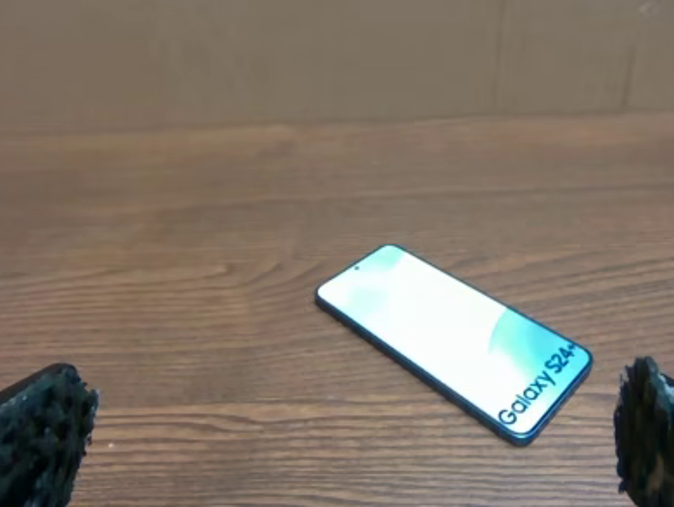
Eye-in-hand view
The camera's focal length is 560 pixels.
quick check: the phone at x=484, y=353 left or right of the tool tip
right

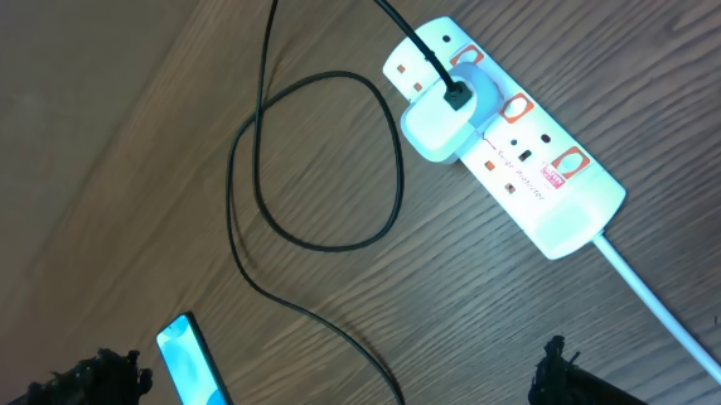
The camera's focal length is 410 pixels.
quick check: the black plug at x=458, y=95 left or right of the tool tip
right

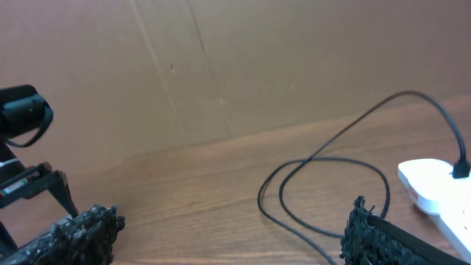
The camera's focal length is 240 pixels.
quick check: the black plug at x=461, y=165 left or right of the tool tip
right

